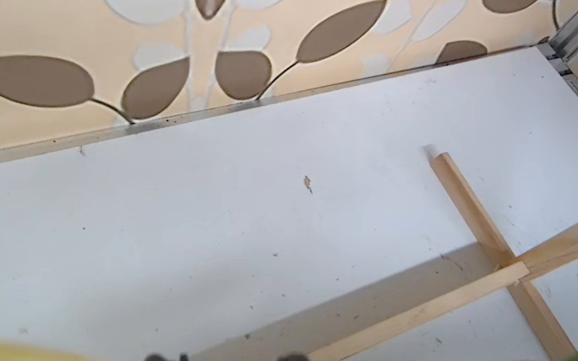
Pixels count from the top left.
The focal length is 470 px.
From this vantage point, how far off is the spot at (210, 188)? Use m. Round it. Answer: 0.50
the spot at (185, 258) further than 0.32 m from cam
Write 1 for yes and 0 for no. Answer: 1
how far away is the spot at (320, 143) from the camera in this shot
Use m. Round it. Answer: 0.56
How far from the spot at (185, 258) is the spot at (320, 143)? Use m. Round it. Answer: 0.21
